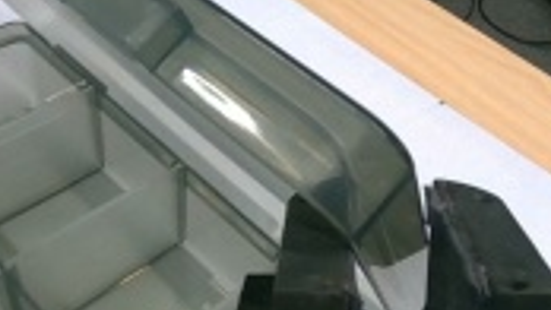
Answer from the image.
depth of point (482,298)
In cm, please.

7.4 centimeters.

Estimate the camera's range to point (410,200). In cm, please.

9.4 centimeters.

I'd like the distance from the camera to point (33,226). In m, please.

0.257 meters.

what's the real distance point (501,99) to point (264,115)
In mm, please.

306 millimeters.

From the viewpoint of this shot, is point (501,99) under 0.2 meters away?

No.

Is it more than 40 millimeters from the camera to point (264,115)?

Yes.

